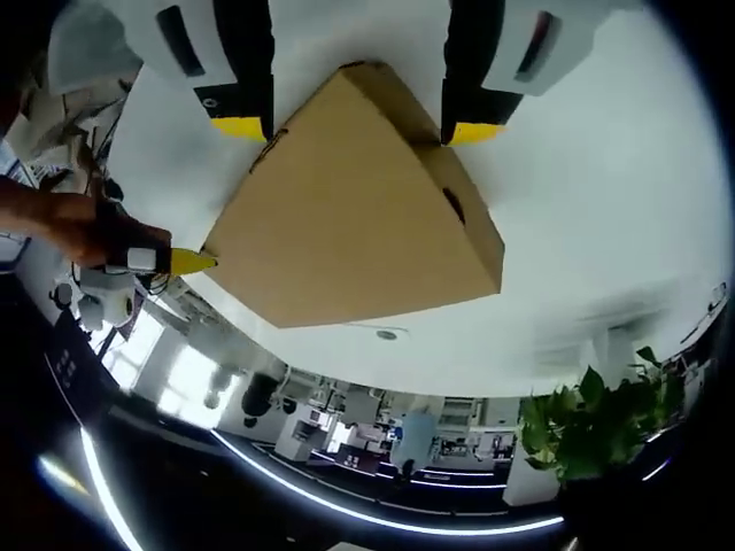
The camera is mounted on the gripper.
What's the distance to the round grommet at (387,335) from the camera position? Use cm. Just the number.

45.1

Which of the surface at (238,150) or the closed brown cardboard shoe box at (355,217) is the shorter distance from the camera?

closed brown cardboard shoe box at (355,217)

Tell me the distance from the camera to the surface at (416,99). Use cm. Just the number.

14.4

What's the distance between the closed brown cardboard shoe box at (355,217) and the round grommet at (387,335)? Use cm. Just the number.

37.6

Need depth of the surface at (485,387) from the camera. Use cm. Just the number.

58.8

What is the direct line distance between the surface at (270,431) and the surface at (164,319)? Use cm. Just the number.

344.8

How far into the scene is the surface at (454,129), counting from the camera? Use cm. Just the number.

9.0

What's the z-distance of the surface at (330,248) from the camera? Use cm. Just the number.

15.3

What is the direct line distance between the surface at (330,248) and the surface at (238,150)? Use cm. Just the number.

17.3

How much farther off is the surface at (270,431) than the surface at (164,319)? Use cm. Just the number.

120.8

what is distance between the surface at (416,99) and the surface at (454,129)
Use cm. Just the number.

7.7

